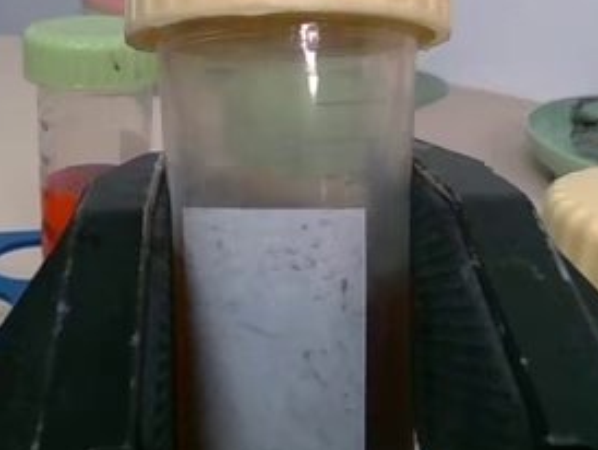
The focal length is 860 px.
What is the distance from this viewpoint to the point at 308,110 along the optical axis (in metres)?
0.076

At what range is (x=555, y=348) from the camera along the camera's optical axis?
6.5 cm

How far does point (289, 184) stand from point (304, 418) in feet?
0.067

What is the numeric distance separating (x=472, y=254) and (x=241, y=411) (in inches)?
0.96

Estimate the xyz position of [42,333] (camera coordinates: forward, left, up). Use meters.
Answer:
(0.064, 0.019, -0.008)

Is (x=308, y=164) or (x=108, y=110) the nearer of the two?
(x=308, y=164)

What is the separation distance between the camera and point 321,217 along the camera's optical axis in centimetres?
7.7

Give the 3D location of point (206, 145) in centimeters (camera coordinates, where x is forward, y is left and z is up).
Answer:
(7.9, 0.9, 0.7)

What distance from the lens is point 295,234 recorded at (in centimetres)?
7.6

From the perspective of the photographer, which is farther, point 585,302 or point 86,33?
point 86,33

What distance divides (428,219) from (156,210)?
2.5cm

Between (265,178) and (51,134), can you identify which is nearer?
(265,178)

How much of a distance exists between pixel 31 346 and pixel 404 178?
3.9 centimetres

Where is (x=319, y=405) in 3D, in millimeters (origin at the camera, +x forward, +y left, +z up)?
(78, -2, -16)

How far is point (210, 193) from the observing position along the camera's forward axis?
0.259 ft

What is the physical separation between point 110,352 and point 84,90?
14.4 centimetres

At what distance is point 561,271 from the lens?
0.072 metres

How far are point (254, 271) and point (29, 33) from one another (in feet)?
0.455

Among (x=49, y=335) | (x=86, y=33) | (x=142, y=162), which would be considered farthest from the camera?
(x=86, y=33)

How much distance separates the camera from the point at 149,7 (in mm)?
77

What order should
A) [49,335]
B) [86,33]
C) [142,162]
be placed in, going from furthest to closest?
[86,33] → [142,162] → [49,335]

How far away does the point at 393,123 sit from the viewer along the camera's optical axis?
0.265ft

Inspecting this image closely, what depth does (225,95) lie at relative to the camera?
0.077 metres
